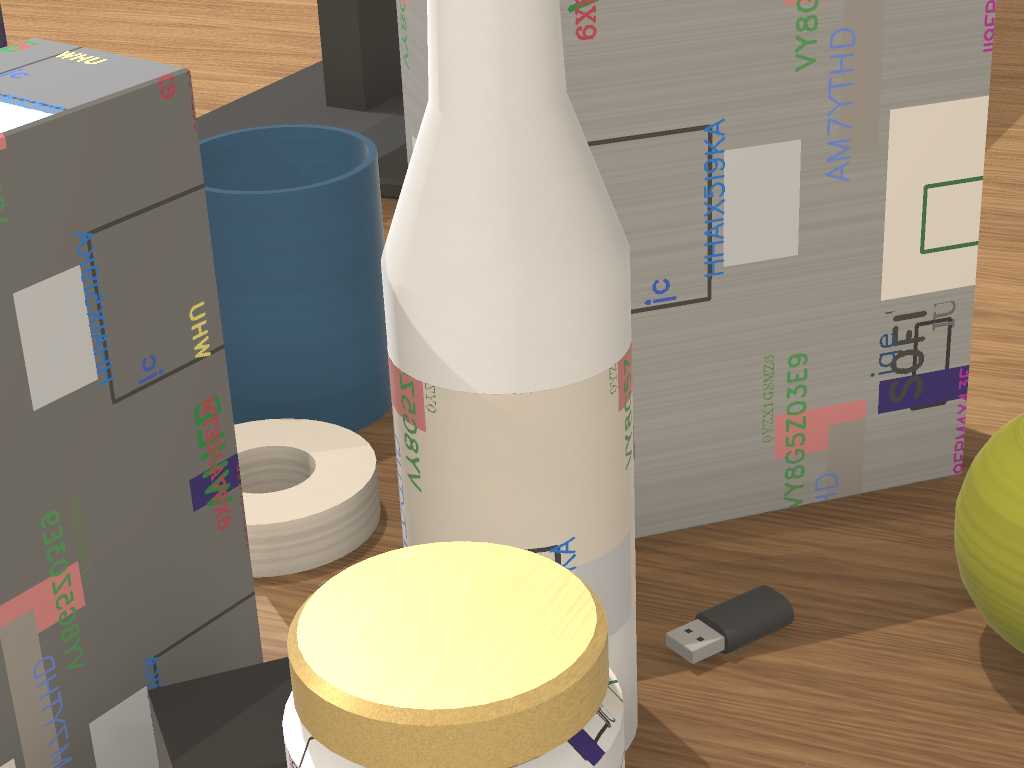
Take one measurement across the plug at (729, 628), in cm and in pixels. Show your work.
Physical size ≈ 1.4 cm
Edges: (719, 604), (738, 647)
Size in pixels = √((738 − 719)² + (647 − 604)²) = 47 px
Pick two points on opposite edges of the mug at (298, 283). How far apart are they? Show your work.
Physical size ≈ 11.1 cm
Edges: (286, 124), (309, 419)
Size in pixels = √((309 − 286)² + (419 − 124)²) = 296 px
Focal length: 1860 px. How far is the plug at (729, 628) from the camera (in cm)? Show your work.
Depth = focal length × physical size / size in pixels = 1860 × 1.4 / 47 = 55.4 cm
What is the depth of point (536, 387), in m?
0.430
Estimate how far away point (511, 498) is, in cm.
44.2
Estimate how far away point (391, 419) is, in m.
0.673
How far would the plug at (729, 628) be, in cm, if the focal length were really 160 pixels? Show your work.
Depth = focal length × physical size / size in pixels = 160 × 1.4 / 47 = 4.8 cm
